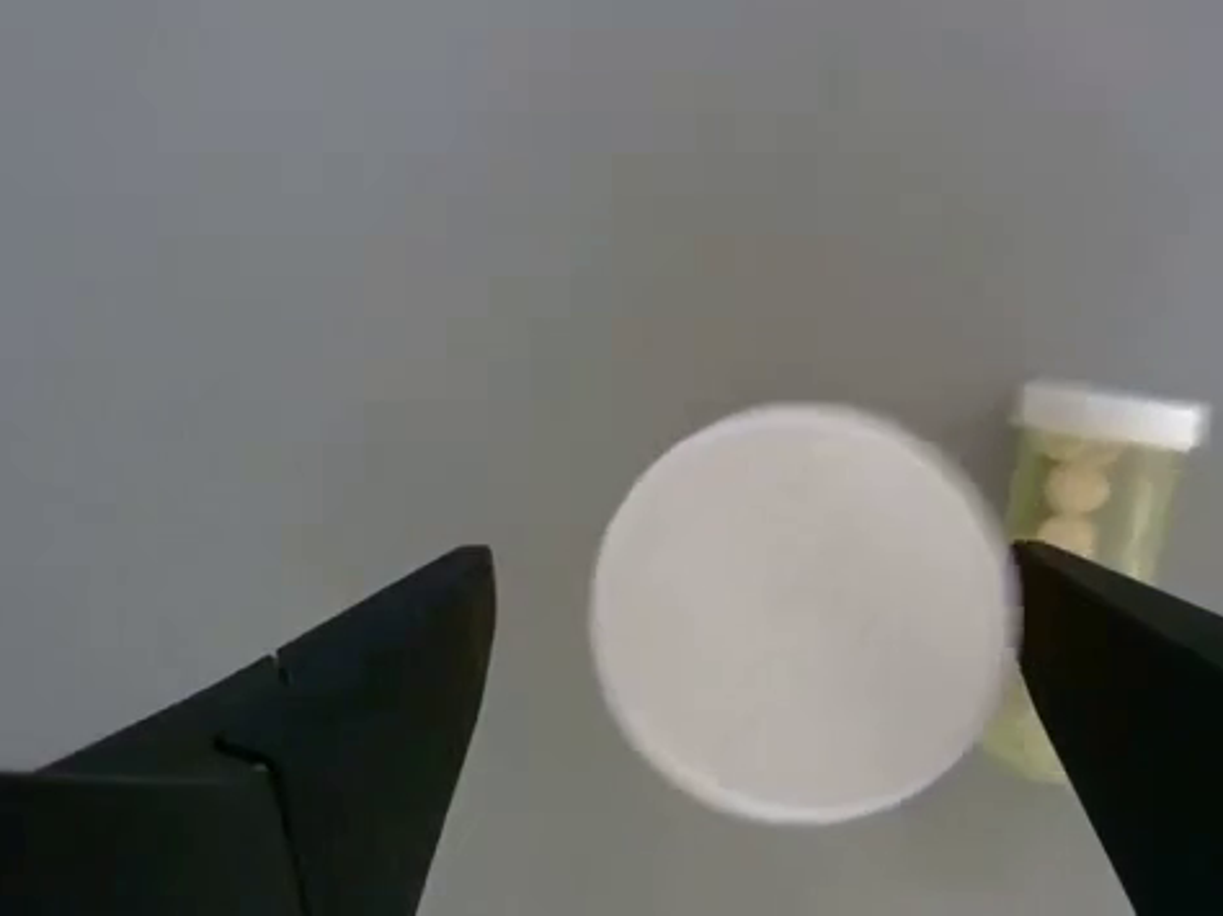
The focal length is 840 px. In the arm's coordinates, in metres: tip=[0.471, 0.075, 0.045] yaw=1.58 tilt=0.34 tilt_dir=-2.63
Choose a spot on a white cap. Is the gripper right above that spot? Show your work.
White cap: at (803, 643)
Spot straight below the gripper: (769, 593)
Offset right in the image ≈ 0.005 m
Offset up in the image ≈ 0.001 m
Image right, in the arm's axes = (cos(yaw), sin(yaw)) = (cos(1.58), sin(1.58)) = (-0.009, 1.000)
Image up, in the arm's axes = (-sin(yaw), cos(yaw)) = (-1.000, -0.009)
Move = offset right × image right + offset up × image up = 0.005 × (-0.009, 1.000) + 0.001 × (-1.000, -0.009) = (-0.001, 0.005) m
Target = tip + move = (0.471, 0.075) + (-0.001, 0.005) = (0.470, 0.080) m
Length of the move = √((-0.001)² + 0.005²) = 0.005 m
Lined up (within 0.02 m)? 0.005 < 0.02, so yes
